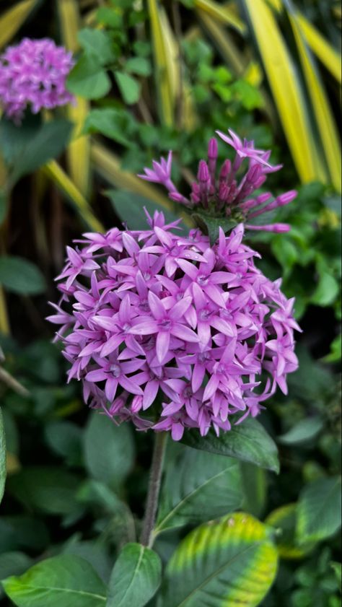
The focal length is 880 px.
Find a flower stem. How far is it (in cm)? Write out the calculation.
Position in the image: (154, 488)
Opposite edges: (146, 545), (161, 432)
Size in pixels = sqrt((161 - 146)^2 + (545 - 432)^2) = 114 px
Actual size: about 4.0 cm
Distance from the camera = focal length * actual size / size in pixels = 880 * 4.0 / 114 = 30.9 cm
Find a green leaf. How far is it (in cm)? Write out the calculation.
Position in the image: (239, 444)
Opposite edges: (183, 435), (276, 450)
Size in pixels = sqrt((276 - 183)^2 + (450 - 435)^2) = 94 px
Actual size: about 3.1 cm
Distance from the camera = focal length * actual size / size in pixels = 880 * 3.1 / 94 = 29.0 cm
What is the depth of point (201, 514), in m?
0.330
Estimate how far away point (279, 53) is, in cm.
46.2
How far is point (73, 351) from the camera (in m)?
0.274
